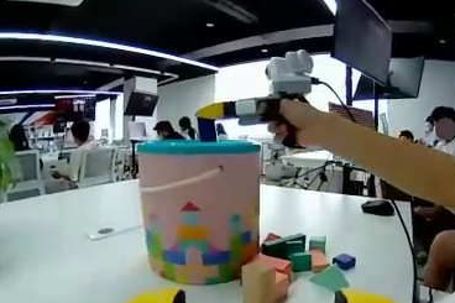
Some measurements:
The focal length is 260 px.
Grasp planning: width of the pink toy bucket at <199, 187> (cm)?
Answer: 17.2 centimeters.
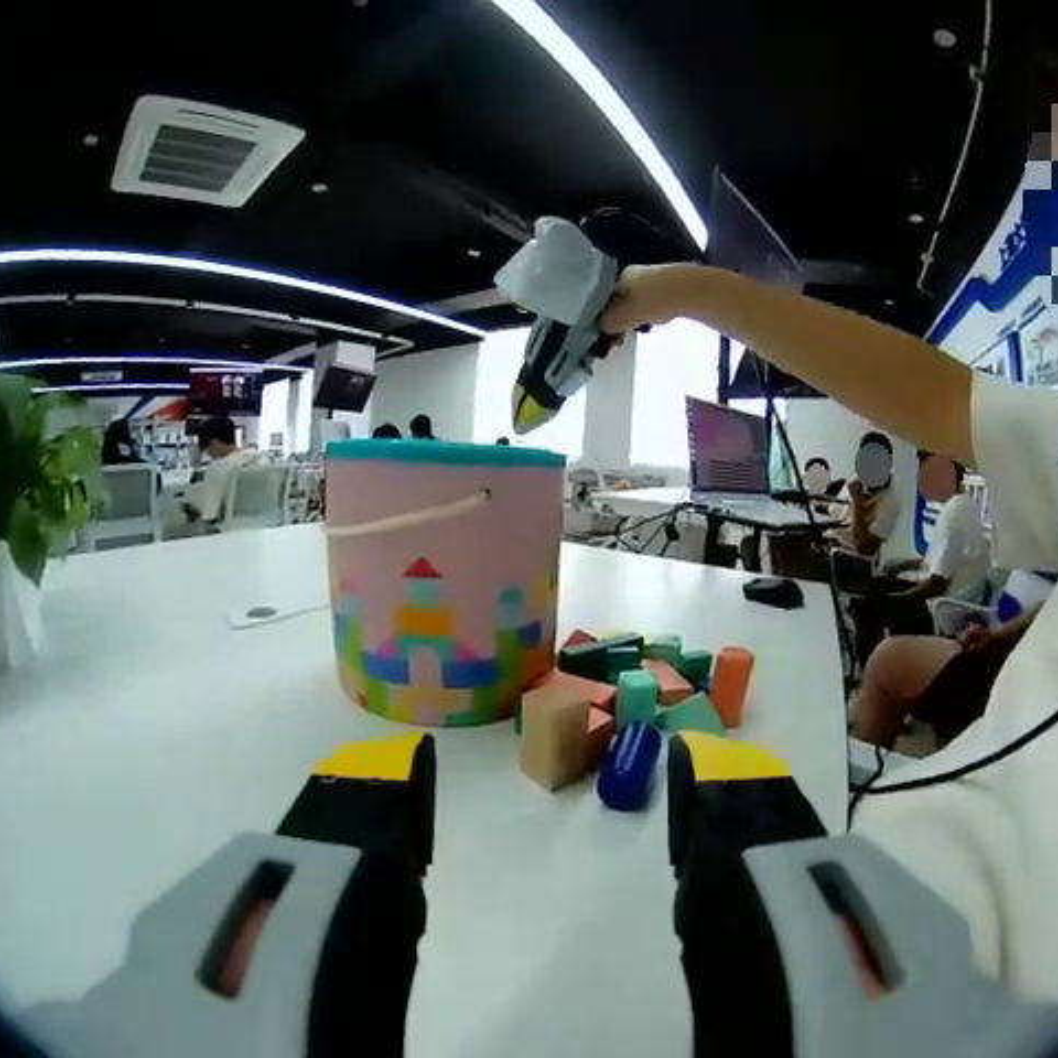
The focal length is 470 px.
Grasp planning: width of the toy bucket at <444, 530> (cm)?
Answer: 16.8 centimeters.
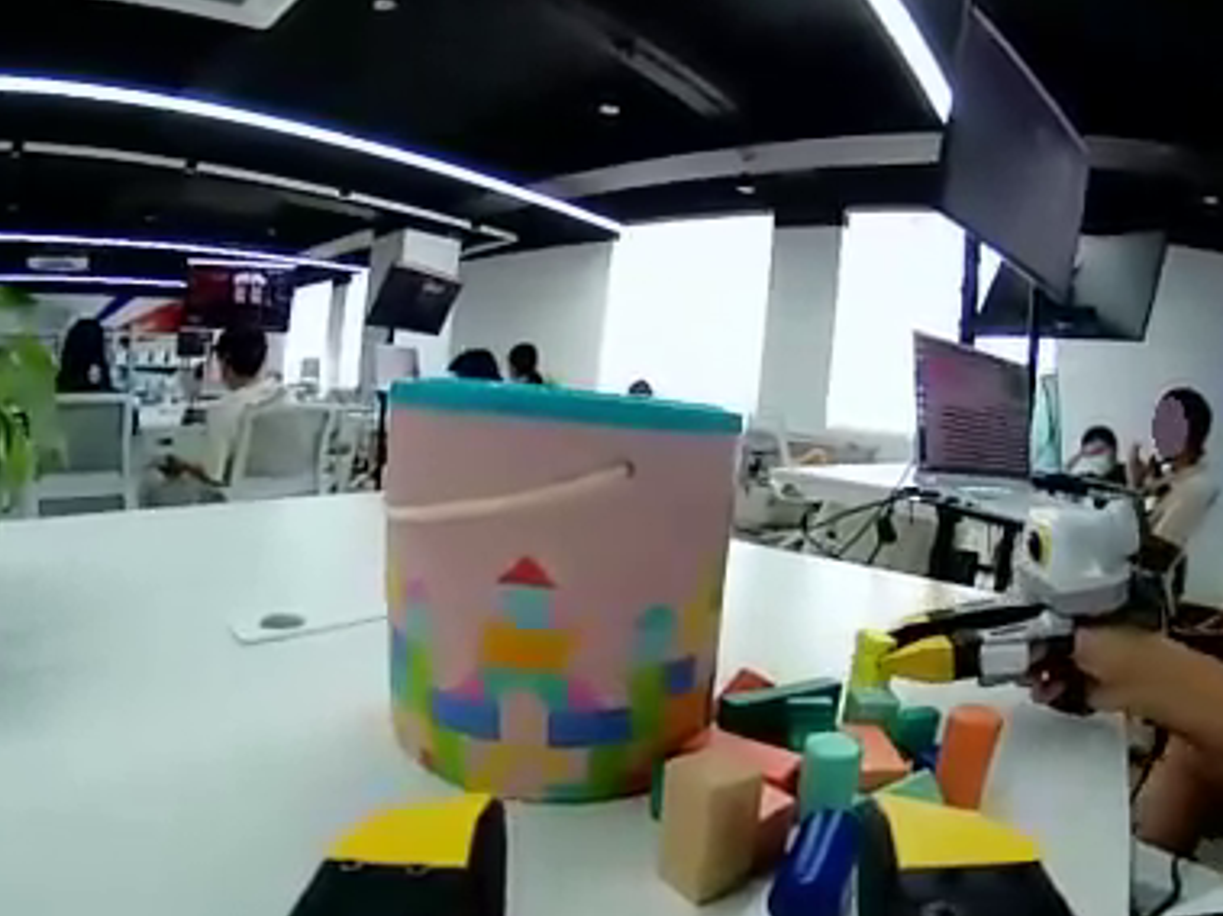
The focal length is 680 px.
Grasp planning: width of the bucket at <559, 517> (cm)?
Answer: 17.1 centimeters.
